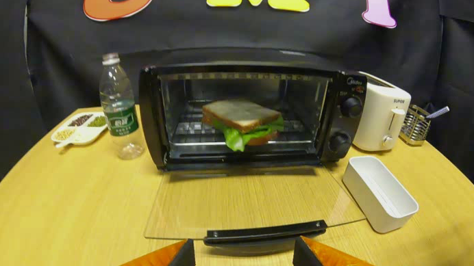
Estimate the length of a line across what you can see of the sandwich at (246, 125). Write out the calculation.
Physical size ~ 12.1 cm
Edges: (210, 125), (283, 125)
Size in the image = 283 - 210 = 73 px
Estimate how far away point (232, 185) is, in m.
0.331
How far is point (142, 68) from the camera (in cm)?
23.8
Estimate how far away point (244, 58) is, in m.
0.282
